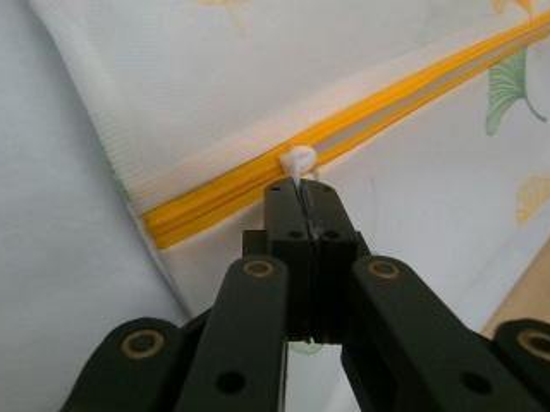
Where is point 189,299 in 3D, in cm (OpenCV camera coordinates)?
(-2.6, 2.8, 11.1)

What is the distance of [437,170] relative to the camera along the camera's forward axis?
0.19 meters

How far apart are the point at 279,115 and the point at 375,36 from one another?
0.237ft

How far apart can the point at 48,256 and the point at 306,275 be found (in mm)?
79

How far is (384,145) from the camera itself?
0.18 metres

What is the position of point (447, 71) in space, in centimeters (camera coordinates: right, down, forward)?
(9.2, -7.2, 20.3)

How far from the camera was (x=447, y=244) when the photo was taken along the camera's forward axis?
0.19 meters

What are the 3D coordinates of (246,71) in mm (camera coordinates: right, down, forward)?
(-11, -53, 145)

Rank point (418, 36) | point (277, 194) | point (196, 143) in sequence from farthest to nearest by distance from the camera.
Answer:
point (418, 36), point (196, 143), point (277, 194)

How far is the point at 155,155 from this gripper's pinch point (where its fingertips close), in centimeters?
4.9

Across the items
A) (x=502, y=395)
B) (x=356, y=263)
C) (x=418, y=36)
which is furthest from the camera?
(x=418, y=36)

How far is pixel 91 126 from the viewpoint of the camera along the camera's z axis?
117 millimetres

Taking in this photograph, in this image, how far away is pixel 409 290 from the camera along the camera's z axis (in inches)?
2.63

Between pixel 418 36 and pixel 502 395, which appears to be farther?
pixel 418 36

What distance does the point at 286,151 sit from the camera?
0.14 m

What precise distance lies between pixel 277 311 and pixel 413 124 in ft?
0.51

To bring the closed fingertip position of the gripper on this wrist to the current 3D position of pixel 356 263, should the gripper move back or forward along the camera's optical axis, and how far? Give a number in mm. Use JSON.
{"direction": "back", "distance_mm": 36}

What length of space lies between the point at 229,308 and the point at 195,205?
0.07 metres

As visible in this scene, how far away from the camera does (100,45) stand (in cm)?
11.7

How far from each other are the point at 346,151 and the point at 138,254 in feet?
0.32

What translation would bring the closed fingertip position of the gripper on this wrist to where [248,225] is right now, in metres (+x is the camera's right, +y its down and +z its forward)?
(-0.015, 0.005, 0.018)

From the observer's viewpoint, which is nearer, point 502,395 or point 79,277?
point 502,395

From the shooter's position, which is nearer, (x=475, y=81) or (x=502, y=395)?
(x=502, y=395)

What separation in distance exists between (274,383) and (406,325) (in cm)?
2.3

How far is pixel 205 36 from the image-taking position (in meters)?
0.14

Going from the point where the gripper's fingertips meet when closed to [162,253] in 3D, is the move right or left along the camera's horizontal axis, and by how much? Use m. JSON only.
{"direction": "left", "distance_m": 0.043}

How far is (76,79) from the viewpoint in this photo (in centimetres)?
11.3
